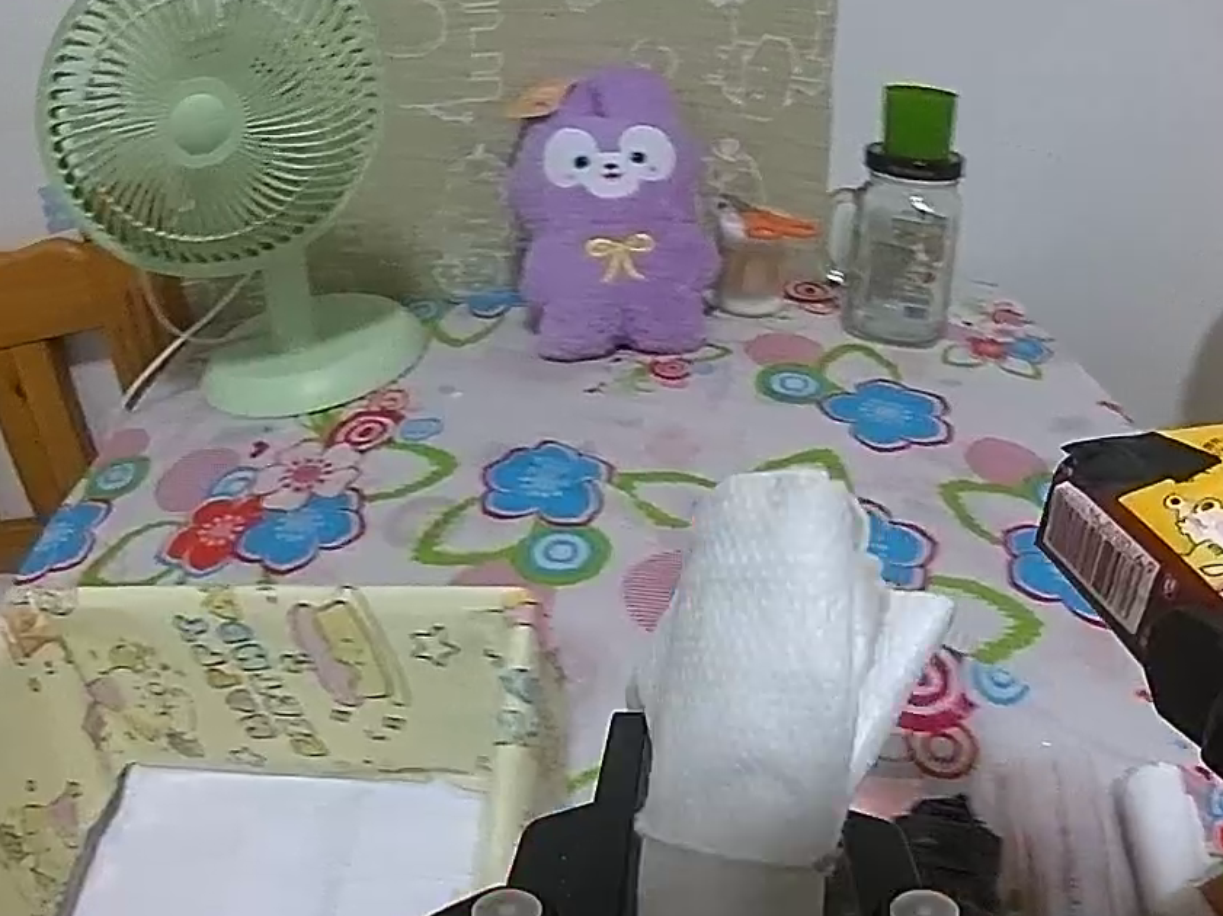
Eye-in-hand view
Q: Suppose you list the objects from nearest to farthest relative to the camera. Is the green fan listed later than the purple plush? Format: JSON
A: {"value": "no"}
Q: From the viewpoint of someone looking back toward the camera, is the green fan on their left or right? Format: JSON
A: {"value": "right"}
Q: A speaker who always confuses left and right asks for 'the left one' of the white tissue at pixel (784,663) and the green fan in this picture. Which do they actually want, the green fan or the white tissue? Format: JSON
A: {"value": "the white tissue"}
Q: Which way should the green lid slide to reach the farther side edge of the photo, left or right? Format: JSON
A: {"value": "left"}
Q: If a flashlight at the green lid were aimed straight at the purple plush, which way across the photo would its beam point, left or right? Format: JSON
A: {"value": "left"}
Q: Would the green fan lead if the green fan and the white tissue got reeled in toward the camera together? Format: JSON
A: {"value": "no"}
